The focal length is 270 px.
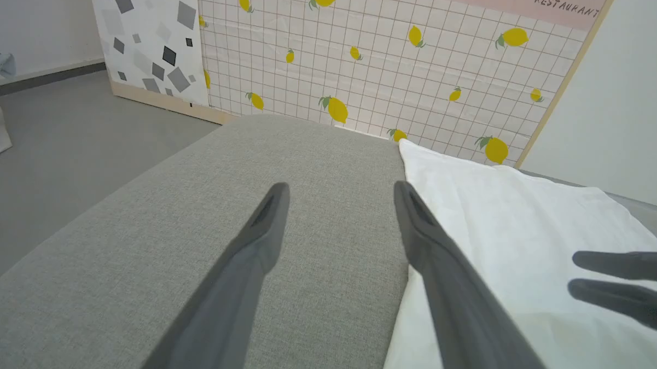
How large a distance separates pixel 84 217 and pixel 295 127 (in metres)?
0.33

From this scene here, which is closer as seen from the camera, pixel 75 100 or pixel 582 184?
pixel 582 184

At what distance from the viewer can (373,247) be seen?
11.47 inches

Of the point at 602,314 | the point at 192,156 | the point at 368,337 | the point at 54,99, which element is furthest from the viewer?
the point at 54,99

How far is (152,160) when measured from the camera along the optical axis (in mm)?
963

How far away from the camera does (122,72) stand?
3.991 feet

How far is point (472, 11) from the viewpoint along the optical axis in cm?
74.9

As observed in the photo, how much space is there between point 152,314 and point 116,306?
30 mm

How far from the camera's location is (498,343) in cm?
6.5

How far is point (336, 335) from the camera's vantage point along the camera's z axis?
0.22 m

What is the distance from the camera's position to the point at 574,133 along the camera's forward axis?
3.271 feet

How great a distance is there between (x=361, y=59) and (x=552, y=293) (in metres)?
0.85

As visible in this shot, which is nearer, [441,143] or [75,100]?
[441,143]

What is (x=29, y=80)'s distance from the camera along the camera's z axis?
4.187 ft

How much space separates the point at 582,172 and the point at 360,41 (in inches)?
41.45

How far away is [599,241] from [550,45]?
695 mm

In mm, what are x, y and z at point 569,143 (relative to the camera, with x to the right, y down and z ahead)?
(950, -161, 1022)

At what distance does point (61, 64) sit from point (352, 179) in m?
1.90

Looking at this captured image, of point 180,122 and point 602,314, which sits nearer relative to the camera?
point 602,314

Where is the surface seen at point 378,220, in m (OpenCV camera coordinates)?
(0.060, 0.043, 0.324)

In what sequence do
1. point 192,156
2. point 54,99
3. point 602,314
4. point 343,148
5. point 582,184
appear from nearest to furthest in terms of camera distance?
1. point 602,314
2. point 192,156
3. point 343,148
4. point 582,184
5. point 54,99

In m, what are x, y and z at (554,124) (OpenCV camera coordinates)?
(0.867, -0.231, 0.995)

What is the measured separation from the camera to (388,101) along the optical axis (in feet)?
3.16
